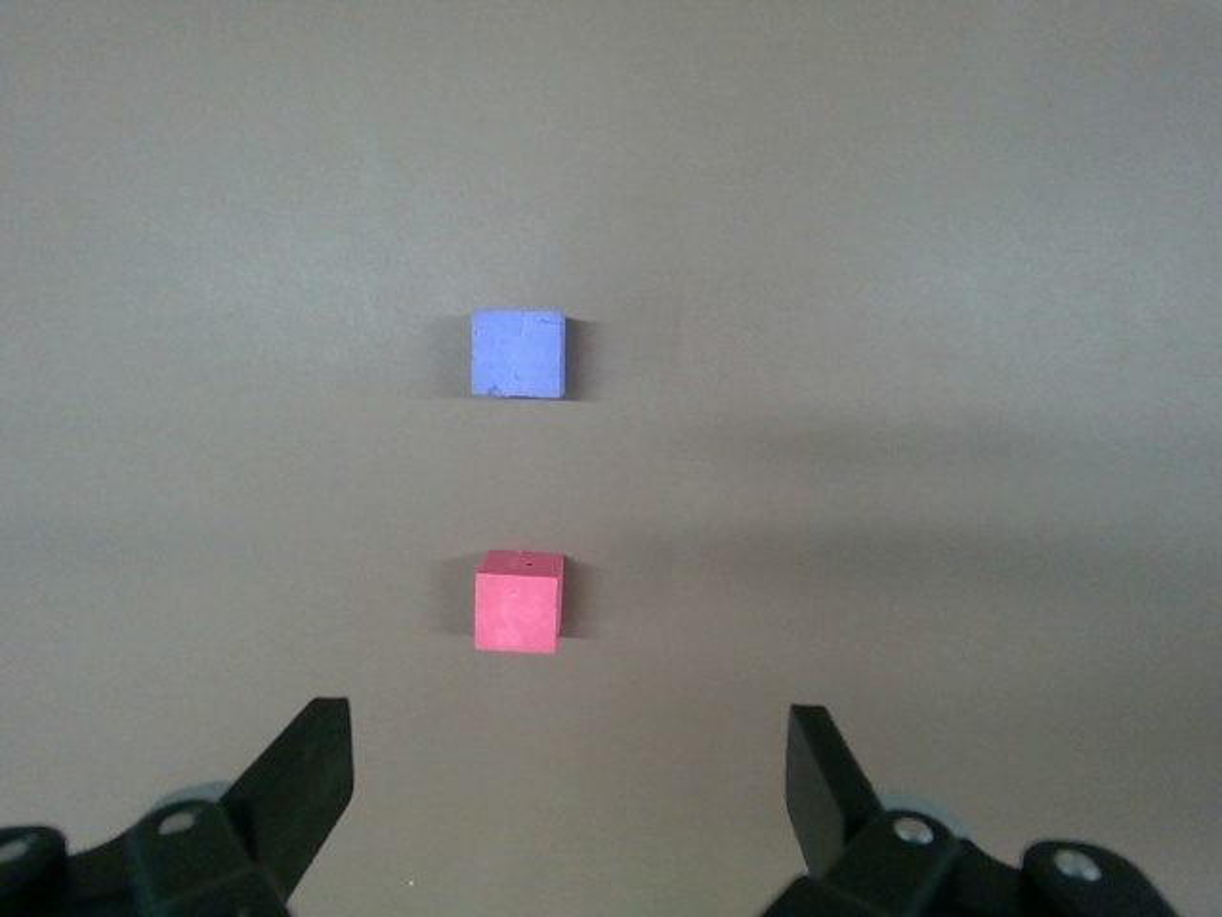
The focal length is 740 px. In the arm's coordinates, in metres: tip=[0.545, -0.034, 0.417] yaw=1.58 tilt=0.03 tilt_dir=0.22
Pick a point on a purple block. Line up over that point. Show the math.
Purple block: pixel (516, 356)
Spot straight below the gripper: (601, 483)
Gap right in the picture ≈ -0.055 m
Gap up in the picture ≈ 0.098 m
Picture right, in the arm's axes = (cos(yaw), sin(yaw)) = (cos(1.58), sin(1.58)) = (-0.009, 1.000)
Picture up, in the arm's axes = (-sin(yaw), cos(yaw)) = (-1.000, -0.009)
Move = gap right × picture right + gap up × picture up = -0.055 × (-0.009, 1.000) + 0.098 × (-1.000, -0.009) = (-0.098, -0.056) m
Goal = tip + move = (0.545, -0.034) + (-0.098, -0.056) = (0.447, -0.090) m
Distance to move = √((-0.098)² + (-0.056)²) = 0.113 m
Already lined up (within 0.02 m)? 0.113 ≥ 0.02, so no
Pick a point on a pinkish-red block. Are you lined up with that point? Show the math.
Pinkish-red block: pixel (520, 602)
Spot straight below the gripper: (601, 483)
Gap right in the picture ≈ -0.060 m
Gap up in the picture ≈ -0.079 m
Picture right, in the arm's axes = (cos(yaw), sin(yaw)) = (cos(1.58), sin(1.58)) = (-0.009, 1.000)
Picture up, in the arm's axes = (-sin(yaw), cos(yaw)) = (-1.000, -0.009)
Move = gap right × picture right + gap up × picture up = -0.060 × (-0.009, 1.000) + (-0.079) × (-1.000, -0.009) = (0.080, -0.059) m
Goal = tip + move = (0.545, -0.034) + (0.080, -0.059) = (0.625, -0.093) m
Distance to move = √(0.080² + (-0.059)²) = 0.099 m
Lined up (within 0.02 m)? 0.099 ≥ 0.02, so no
